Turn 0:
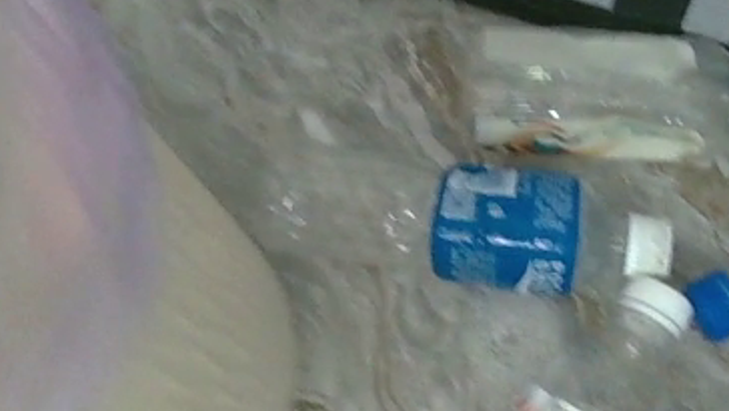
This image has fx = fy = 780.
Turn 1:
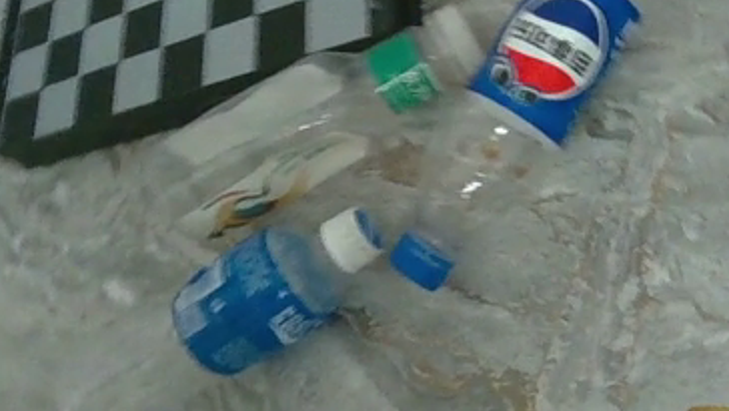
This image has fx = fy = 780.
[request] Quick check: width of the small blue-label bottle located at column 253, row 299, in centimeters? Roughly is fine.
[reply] 6
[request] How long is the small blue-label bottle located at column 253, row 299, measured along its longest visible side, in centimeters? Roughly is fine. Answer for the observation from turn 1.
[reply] 12
